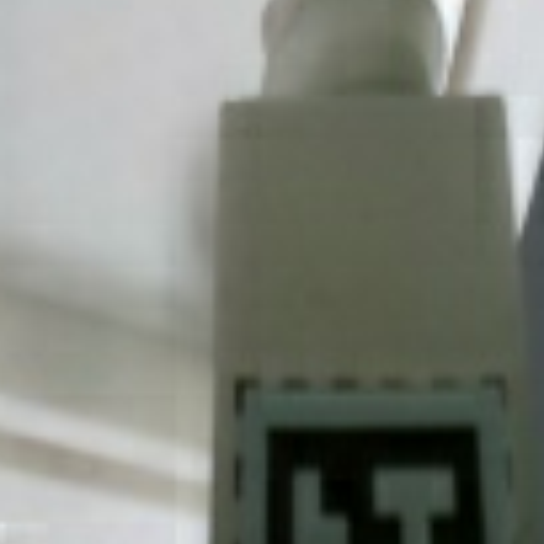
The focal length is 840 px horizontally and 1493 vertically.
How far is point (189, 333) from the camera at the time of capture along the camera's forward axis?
0.248 meters

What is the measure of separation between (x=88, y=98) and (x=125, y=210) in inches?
0.82

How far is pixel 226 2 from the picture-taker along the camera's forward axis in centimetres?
21.2

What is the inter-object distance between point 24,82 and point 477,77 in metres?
0.114

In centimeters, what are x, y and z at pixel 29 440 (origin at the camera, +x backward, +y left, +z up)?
(-23.6, 6.7, -2.6)

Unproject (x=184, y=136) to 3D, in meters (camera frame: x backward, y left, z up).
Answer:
(-0.225, 0.023, 0.020)

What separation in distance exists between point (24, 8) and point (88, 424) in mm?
65

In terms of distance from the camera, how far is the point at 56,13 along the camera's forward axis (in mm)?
213

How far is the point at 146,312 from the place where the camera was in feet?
0.805

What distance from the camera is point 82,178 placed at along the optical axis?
230 millimetres

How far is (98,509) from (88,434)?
0.012m

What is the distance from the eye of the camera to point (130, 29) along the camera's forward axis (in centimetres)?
21.4

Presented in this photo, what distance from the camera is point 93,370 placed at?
0.797ft

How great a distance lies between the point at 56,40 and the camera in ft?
0.706

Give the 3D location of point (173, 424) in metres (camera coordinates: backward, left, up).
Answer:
(-0.239, 0.028, -0.024)

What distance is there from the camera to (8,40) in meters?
0.216
